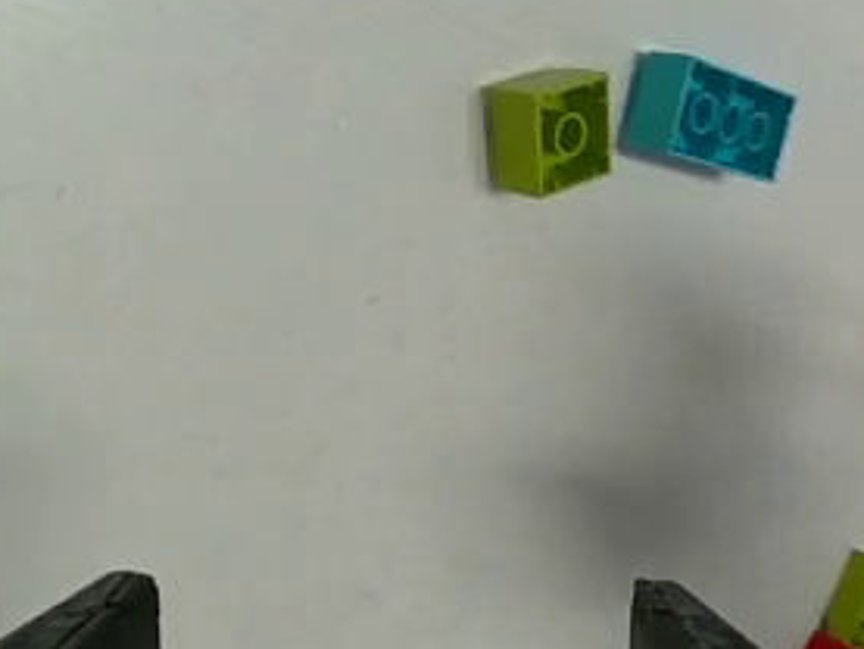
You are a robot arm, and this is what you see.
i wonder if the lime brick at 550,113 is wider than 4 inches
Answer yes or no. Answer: No
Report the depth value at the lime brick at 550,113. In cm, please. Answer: 36.8 centimetres from the camera.
